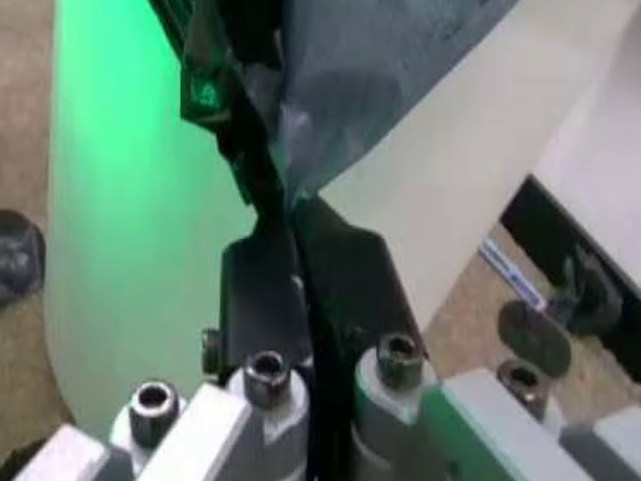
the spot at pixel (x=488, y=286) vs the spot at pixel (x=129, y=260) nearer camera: the spot at pixel (x=129, y=260)
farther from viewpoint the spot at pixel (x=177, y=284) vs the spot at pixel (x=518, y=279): the spot at pixel (x=518, y=279)
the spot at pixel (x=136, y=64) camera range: 17.5 cm
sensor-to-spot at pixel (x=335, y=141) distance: 11.9 cm
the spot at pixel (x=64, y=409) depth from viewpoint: 29.9 cm
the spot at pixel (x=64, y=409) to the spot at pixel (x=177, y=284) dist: 13.9 cm
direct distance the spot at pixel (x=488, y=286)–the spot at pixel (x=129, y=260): 41.0 cm
